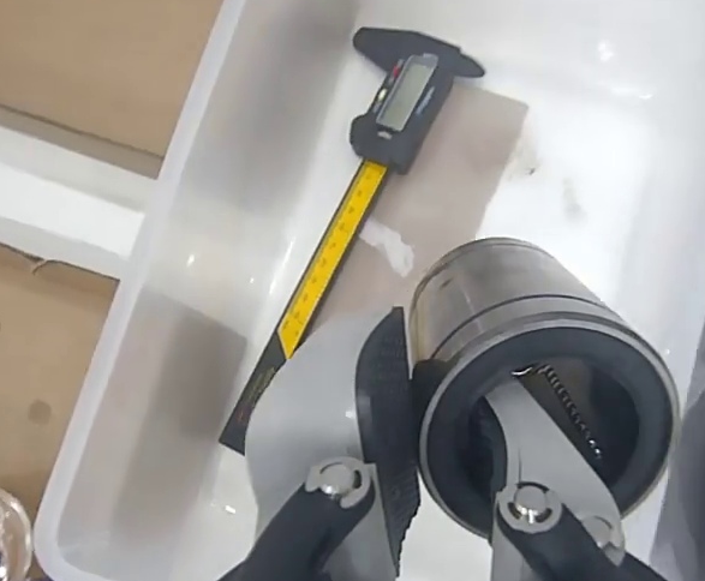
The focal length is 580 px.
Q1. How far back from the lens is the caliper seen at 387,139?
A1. I'd estimate 12 in.

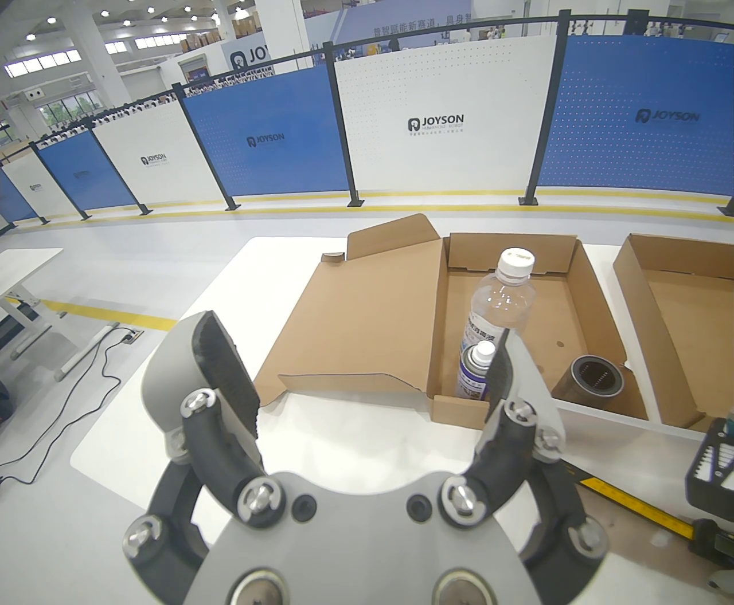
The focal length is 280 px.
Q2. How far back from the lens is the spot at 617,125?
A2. I'd estimate 65 in.

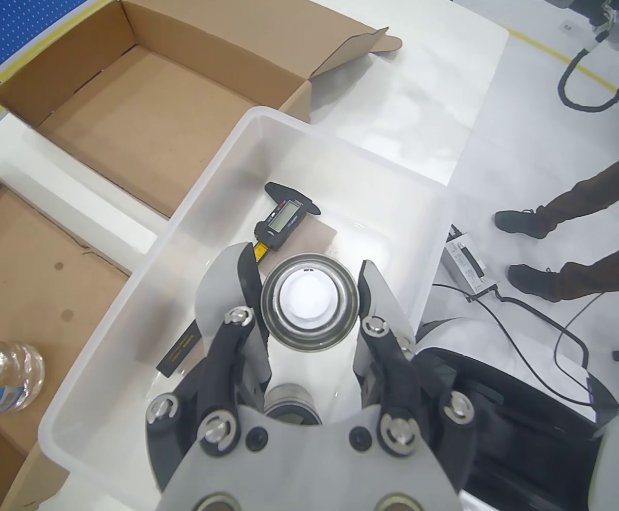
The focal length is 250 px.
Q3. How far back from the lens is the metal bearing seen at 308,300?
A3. I'd estimate 4 in.

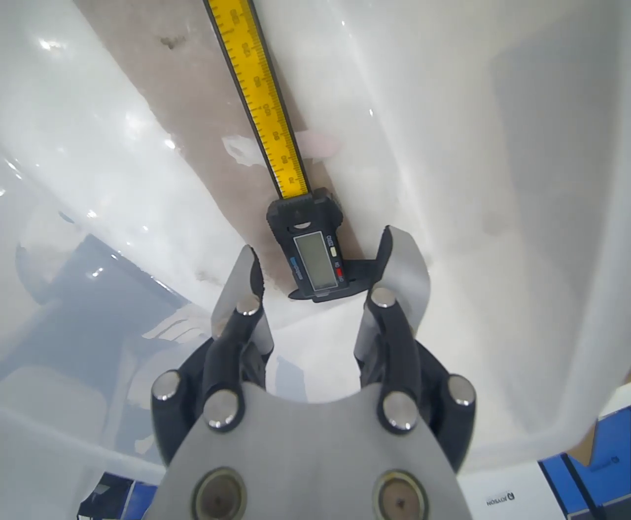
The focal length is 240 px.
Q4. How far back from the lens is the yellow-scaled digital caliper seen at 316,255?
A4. I'd estimate 5 in.

